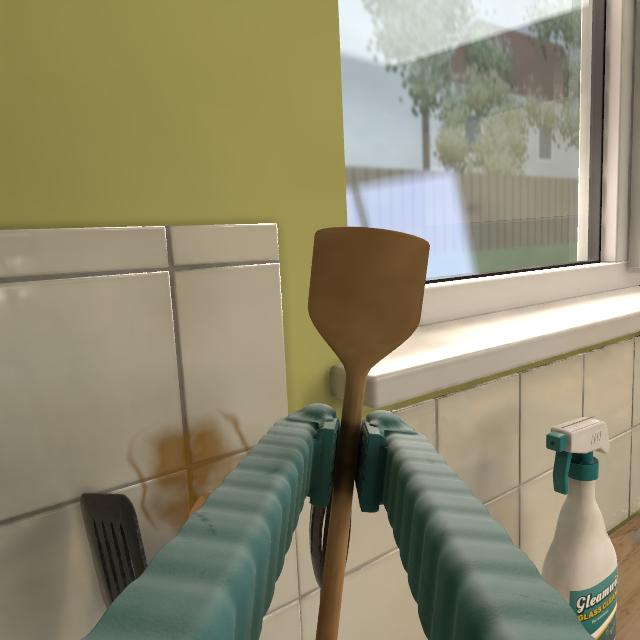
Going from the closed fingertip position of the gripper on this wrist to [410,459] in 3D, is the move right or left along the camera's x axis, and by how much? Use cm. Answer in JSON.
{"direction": "right", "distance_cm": 2.3}

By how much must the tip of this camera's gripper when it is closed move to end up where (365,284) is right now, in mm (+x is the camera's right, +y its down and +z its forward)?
(8, -90, -18)

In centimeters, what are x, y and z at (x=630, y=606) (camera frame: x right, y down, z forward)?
(39.1, 36.1, 68.9)

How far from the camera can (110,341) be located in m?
0.378

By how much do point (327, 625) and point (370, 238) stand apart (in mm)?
212

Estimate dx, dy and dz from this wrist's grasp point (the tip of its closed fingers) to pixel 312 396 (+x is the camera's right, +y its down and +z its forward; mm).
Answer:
(-22, -3, 200)

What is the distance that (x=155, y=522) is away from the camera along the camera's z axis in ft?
1.341

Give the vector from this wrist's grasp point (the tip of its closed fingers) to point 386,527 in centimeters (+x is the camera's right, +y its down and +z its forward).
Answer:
(5.3, 14.0, 26.4)

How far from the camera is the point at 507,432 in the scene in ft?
2.203

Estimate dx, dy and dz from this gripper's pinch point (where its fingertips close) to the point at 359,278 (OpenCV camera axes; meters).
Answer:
(0.005, -0.093, -0.018)

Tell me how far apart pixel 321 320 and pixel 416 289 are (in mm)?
51

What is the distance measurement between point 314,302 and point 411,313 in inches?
1.96

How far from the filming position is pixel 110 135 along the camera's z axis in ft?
1.221

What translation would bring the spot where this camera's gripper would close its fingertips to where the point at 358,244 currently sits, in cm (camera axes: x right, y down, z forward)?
(0.4, -11.0, -2.0)

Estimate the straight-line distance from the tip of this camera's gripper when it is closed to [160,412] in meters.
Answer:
0.172

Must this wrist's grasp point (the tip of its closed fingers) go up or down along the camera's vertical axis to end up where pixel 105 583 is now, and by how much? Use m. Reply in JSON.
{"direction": "down", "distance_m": 0.099}

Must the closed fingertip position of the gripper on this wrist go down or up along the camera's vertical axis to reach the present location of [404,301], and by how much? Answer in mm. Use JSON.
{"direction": "up", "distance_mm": 81}

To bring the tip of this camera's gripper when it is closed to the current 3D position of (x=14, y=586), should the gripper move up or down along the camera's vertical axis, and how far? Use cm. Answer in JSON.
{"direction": "down", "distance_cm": 10.1}

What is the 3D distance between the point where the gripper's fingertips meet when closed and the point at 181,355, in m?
0.172

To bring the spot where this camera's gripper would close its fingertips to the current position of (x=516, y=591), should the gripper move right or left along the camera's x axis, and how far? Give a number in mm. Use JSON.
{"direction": "right", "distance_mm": 27}
